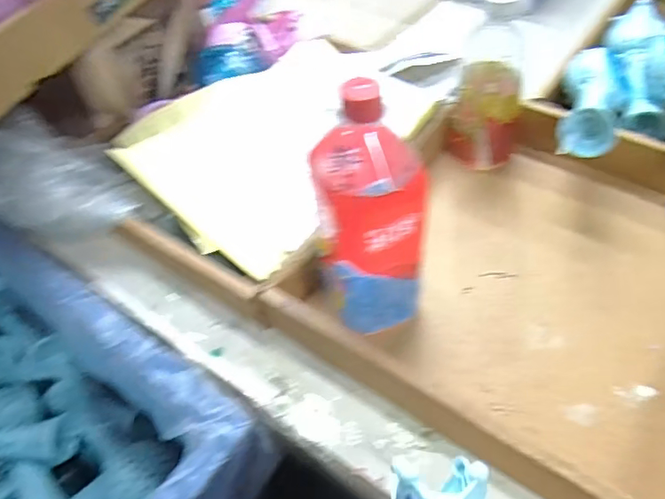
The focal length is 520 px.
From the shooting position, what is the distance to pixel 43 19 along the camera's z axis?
0.479m

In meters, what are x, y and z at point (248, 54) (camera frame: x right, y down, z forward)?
(-0.105, -0.247, 0.671)

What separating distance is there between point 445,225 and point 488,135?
112 millimetres

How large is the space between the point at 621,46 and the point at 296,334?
0.526 m

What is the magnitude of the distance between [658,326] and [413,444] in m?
0.239

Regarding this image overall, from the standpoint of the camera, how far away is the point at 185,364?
450mm

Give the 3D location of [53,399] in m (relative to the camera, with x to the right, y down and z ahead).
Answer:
(-0.334, 0.182, 0.661)

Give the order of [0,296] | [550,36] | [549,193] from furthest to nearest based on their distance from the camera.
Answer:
[550,36] → [0,296] → [549,193]

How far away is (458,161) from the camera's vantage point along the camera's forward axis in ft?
2.007

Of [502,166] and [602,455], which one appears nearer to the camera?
[602,455]

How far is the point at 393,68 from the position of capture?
628mm

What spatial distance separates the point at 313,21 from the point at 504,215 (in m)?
0.381

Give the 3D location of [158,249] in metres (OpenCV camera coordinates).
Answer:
(-0.159, 0.000, 0.495)

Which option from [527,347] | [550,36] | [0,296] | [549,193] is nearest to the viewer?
[527,347]

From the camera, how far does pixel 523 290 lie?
474 mm

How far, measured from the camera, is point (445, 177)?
1.954 ft

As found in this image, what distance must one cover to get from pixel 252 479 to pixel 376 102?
1.012ft

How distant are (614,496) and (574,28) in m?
0.706

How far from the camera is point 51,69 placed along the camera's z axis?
51.5 centimetres

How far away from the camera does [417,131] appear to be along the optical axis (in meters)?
0.555

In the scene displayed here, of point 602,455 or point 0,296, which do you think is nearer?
point 602,455

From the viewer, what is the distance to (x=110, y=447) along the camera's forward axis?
622 millimetres

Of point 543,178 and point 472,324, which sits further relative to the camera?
point 543,178
